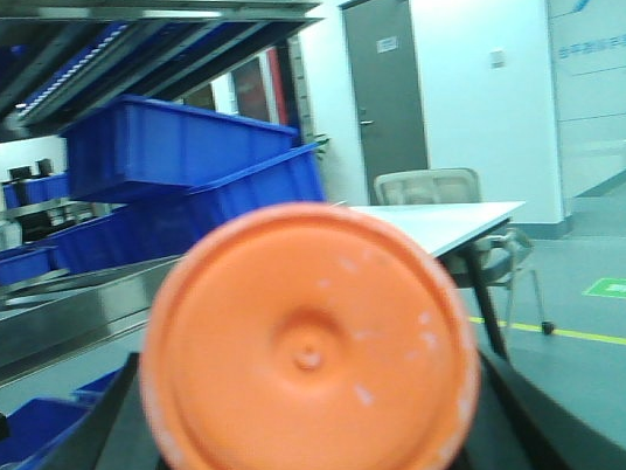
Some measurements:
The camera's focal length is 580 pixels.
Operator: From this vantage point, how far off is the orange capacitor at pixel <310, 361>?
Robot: about 0.09 m
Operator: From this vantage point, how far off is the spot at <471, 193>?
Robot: about 2.73 m
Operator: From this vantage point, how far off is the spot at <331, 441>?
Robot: about 0.08 m
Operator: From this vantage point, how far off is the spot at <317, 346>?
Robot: about 0.09 m
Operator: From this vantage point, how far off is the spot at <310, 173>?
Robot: about 1.33 m
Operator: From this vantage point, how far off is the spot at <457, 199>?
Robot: about 2.81 m
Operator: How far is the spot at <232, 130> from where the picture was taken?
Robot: about 1.21 m
